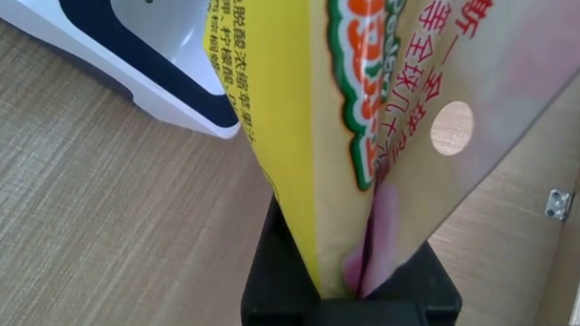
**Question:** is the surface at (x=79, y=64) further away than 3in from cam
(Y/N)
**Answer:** Y.

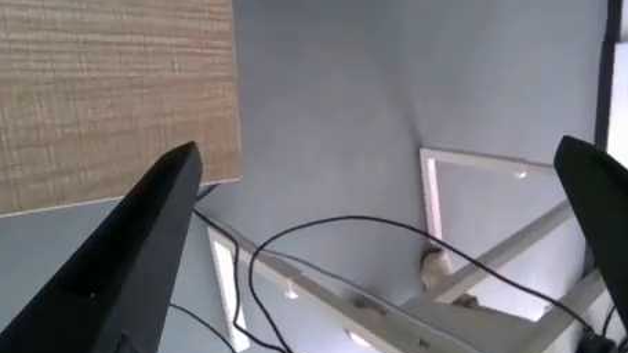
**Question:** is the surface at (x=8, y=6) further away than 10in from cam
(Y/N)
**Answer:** N.

